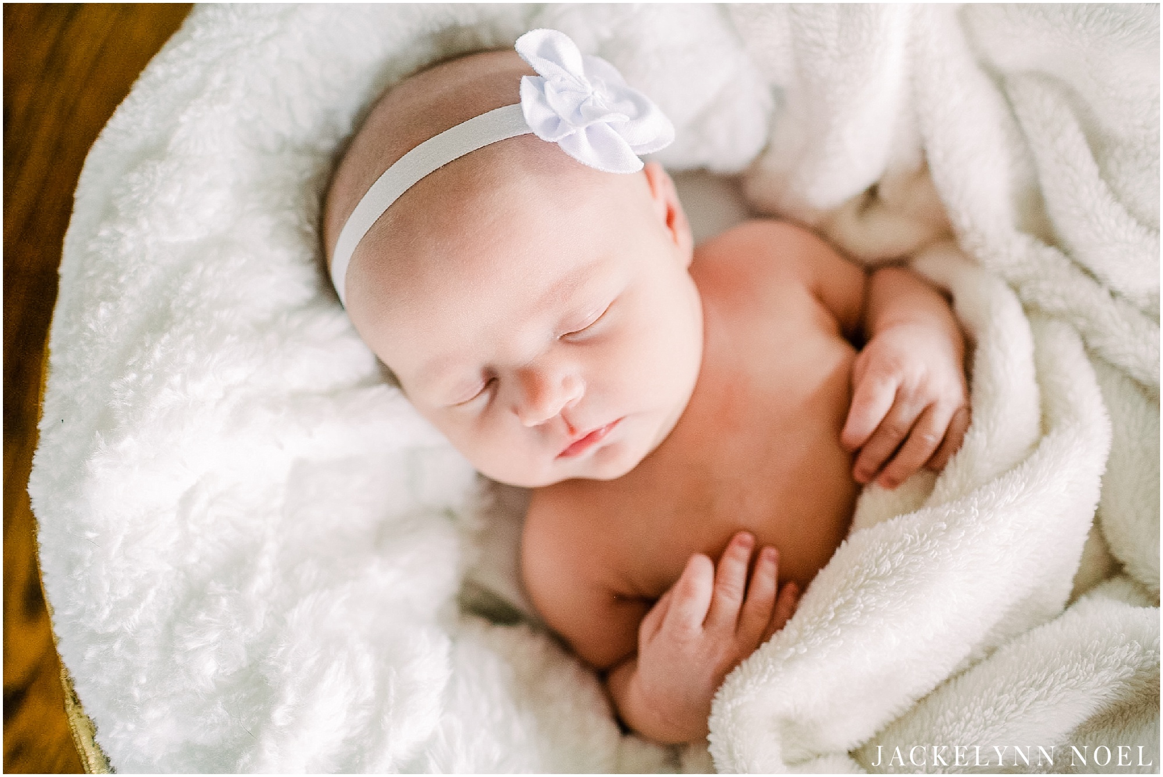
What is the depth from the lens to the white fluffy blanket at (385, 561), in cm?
50.6
